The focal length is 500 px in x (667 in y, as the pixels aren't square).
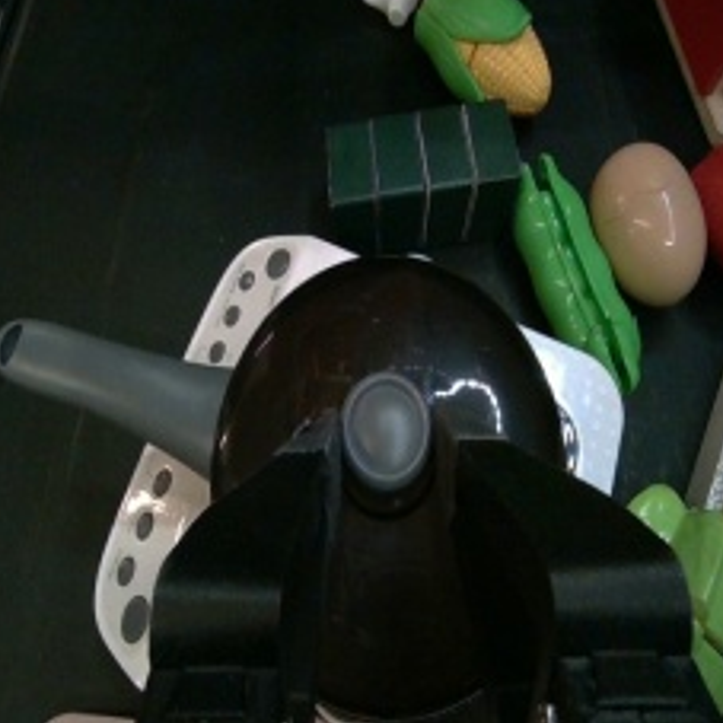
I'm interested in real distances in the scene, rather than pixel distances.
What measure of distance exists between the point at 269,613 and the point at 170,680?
16 mm

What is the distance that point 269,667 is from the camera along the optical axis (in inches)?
2.78

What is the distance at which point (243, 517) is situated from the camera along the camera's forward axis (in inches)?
3.50

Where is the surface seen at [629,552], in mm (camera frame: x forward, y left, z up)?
(73, -39, -21)

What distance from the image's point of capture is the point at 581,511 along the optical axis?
0.08 m

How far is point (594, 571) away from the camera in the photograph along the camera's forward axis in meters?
0.07

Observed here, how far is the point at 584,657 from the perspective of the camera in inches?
2.75

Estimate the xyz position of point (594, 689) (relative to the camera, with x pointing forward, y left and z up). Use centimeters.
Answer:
(6.8, -3.1, -3.3)

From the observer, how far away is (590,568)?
0.235ft

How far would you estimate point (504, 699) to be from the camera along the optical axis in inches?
3.91

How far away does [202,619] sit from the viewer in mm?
71

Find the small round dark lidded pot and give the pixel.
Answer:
(380, 412)
